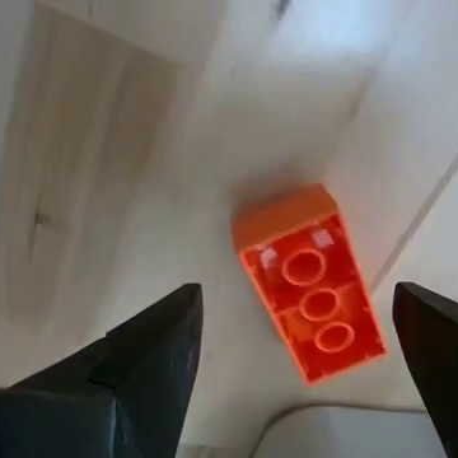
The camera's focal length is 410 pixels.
How far must I push the gripper forward so the fingertips line up with the orange two-by-three block at (311, 299)? In centimeters, please.
-> 1.3 cm
Tell me the sideways offset of the orange two-by-three block at (311, 299) relative to the end effector. In centimeters, please.
-> 0.4 cm right
